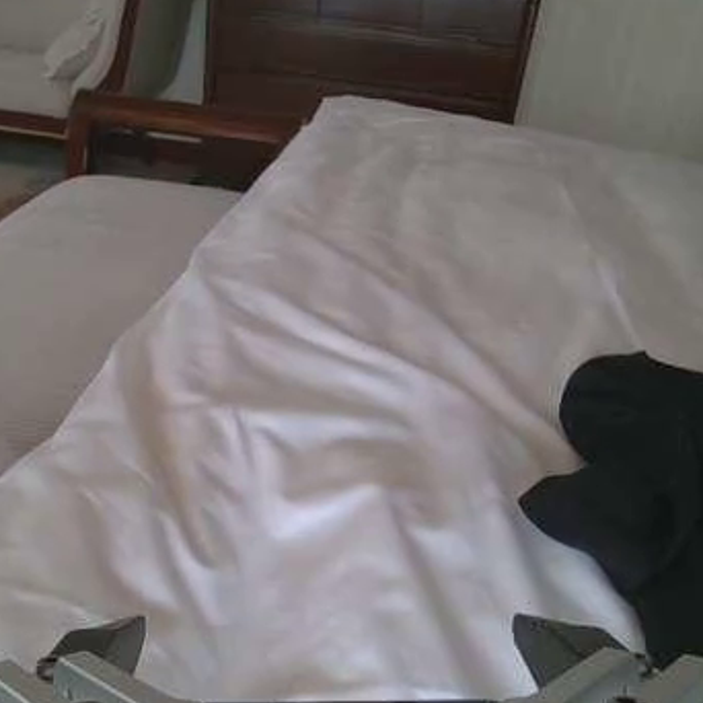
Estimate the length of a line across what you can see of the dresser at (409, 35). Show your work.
True size ≈ 112.8 cm
Edge pixels: (208, 25), (528, 42)
Apparent size = sqrt((528 - 208)^2 + (42 - 25)^2) = 320 px
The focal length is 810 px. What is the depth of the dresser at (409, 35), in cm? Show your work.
Distance from the camera = focal length * true size / apparent size = 810 * 112.8 / 320 = 285.5 cm
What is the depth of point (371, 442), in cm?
50.8
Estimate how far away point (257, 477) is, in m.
0.474
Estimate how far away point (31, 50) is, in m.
3.310
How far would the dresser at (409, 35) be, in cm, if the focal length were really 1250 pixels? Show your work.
Distance from the camera = focal length * true size / apparent size = 1250 * 112.8 / 320 = 440.6 cm
